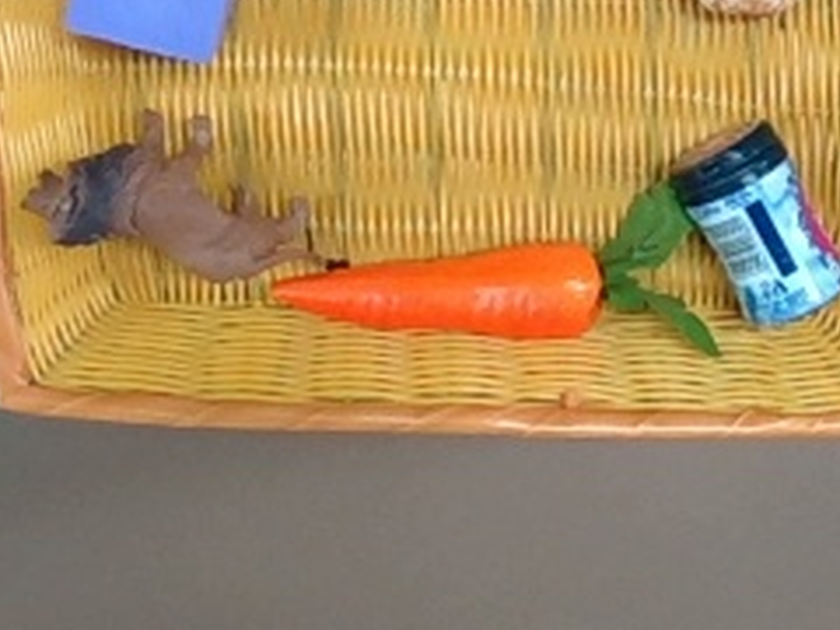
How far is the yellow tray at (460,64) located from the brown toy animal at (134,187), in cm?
Close to 15.0 cm.

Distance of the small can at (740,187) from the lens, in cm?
Somewhere near 55.9 cm.

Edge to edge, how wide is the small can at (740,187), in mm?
I'd put it at 42 mm.

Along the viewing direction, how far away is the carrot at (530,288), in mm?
Roughly 580 mm.

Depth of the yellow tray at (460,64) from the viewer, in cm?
About 59.6 cm.

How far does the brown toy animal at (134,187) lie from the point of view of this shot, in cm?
It's about 55.3 cm away.

